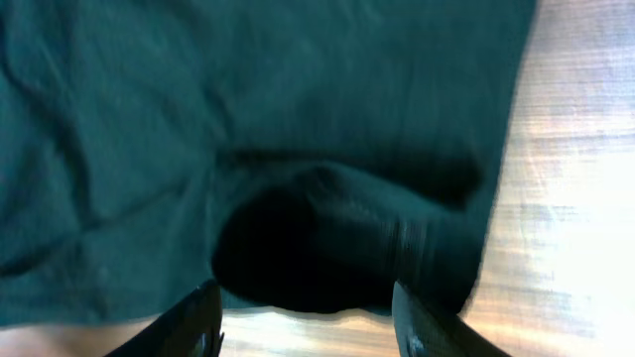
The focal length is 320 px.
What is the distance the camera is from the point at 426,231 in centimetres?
15.9

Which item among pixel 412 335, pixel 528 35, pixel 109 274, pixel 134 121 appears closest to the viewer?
pixel 412 335

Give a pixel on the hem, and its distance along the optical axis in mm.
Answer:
(347, 184), 162 mm

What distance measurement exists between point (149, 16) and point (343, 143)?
0.121 metres

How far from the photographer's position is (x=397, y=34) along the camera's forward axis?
137 mm

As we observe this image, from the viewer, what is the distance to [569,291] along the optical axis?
0.147m

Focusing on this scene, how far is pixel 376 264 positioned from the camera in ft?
0.562

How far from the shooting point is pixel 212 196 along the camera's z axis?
0.621 feet

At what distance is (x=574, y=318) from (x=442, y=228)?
0.074 meters

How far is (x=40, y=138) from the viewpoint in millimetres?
213

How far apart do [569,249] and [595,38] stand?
0.087m

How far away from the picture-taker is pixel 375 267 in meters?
0.172

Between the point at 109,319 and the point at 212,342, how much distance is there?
8.87 inches

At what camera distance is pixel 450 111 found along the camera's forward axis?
0.139 metres

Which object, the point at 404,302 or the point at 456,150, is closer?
the point at 404,302

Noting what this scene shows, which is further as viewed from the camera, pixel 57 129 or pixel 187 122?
pixel 57 129

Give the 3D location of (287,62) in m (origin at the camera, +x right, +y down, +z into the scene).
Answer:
(-0.013, -0.055, 0.154)

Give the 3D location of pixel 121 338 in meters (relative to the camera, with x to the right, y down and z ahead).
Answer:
(-0.157, 0.131, 0.259)
